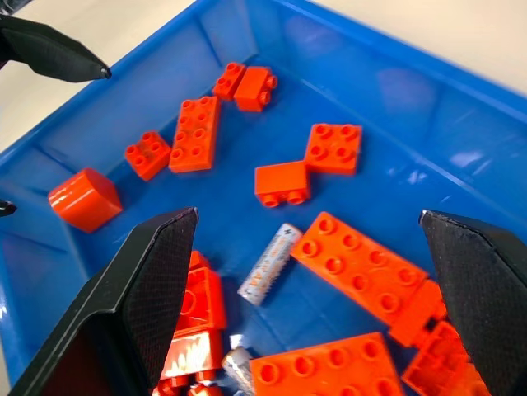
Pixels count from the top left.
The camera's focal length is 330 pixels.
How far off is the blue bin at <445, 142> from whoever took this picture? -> 16 centimetres
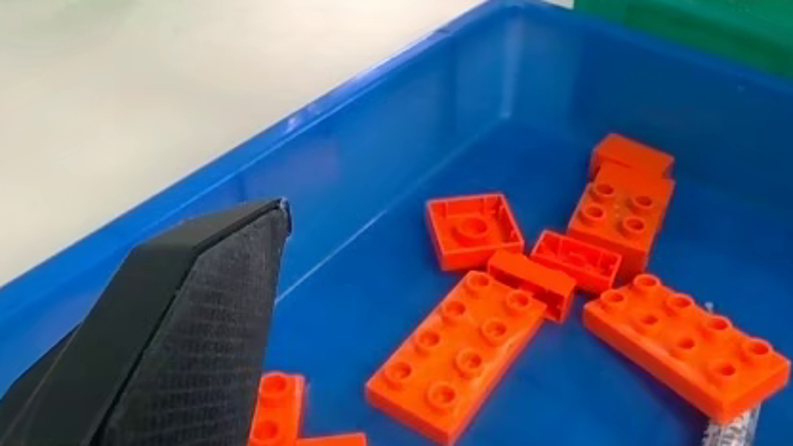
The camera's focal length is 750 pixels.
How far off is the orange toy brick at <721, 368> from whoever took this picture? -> 22 centimetres
